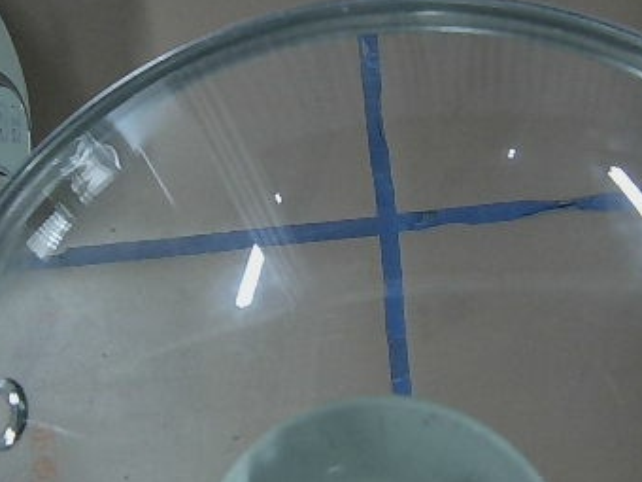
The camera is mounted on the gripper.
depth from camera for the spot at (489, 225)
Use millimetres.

approximately 450 millimetres

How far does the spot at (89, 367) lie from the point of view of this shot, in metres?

approximately 0.431 metres

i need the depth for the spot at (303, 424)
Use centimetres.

approximately 16.4 centimetres

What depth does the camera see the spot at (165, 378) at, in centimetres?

approximately 45.2 centimetres

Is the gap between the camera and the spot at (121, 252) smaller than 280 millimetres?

no

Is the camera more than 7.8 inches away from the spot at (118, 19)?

yes

